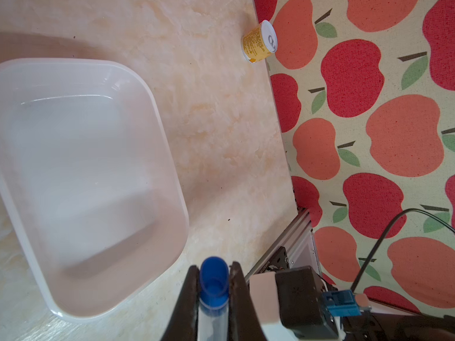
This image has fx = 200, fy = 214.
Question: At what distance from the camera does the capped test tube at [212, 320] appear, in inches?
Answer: ~3.3 inches

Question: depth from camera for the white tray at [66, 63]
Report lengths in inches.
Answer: ~7.8 inches

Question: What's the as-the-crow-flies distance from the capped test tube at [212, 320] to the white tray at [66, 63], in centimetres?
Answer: ~24.0 centimetres

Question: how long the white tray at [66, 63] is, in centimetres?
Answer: ~24.3 centimetres

